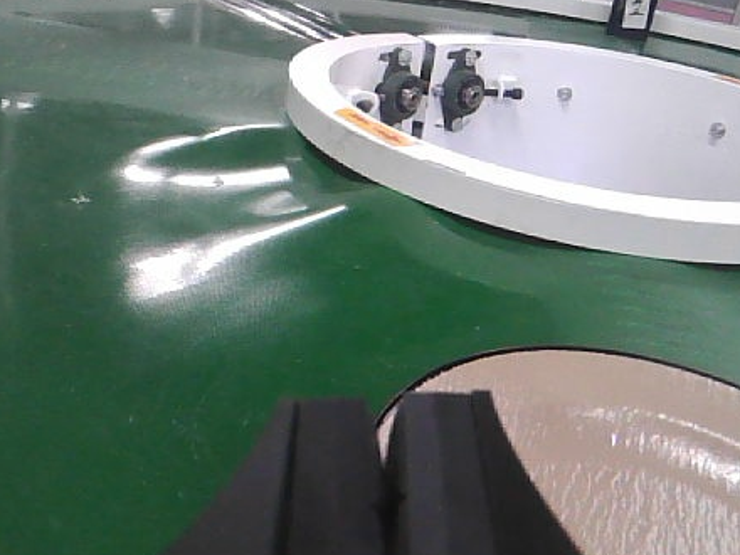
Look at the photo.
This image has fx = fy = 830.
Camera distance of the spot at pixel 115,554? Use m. 0.287
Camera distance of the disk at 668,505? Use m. 0.313
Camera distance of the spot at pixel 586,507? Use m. 0.307
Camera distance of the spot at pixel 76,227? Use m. 0.497
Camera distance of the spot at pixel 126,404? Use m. 0.358
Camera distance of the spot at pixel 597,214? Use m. 0.550
